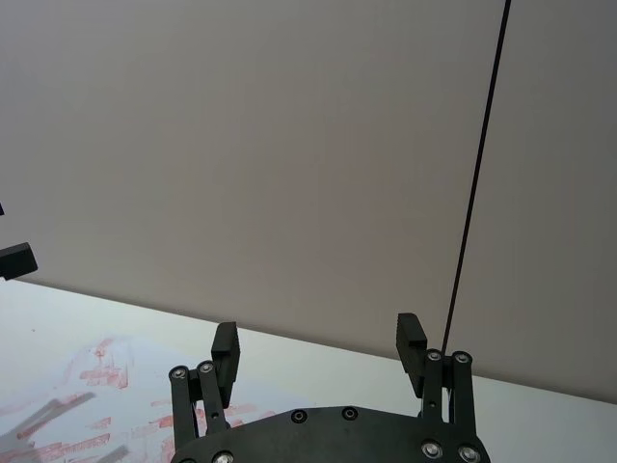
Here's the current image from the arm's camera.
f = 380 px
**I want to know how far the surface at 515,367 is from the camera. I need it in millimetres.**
444mm

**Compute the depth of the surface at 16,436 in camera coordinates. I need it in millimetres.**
349mm

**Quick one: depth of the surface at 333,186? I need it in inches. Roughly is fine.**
17in

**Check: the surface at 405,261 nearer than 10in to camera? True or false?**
false

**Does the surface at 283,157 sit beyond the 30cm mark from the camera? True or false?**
true

